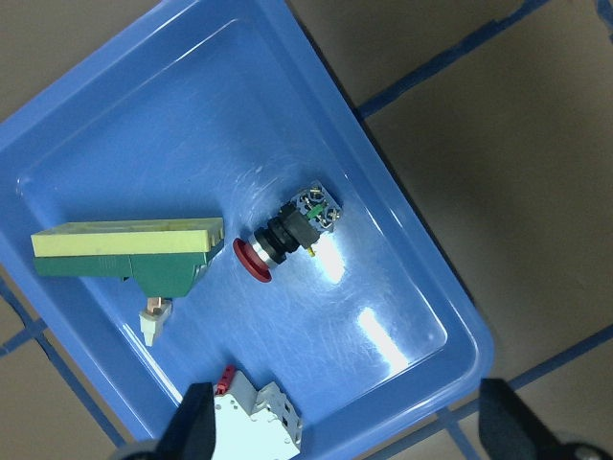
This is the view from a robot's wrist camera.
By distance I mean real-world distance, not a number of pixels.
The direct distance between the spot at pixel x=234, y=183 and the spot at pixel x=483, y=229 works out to 184 millimetres.
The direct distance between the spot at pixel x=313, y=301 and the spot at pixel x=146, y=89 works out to 195 millimetres.
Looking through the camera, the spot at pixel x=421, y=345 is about 337 millimetres away.
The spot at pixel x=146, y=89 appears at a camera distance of 314 millimetres.
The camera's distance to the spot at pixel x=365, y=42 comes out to 303 millimetres.
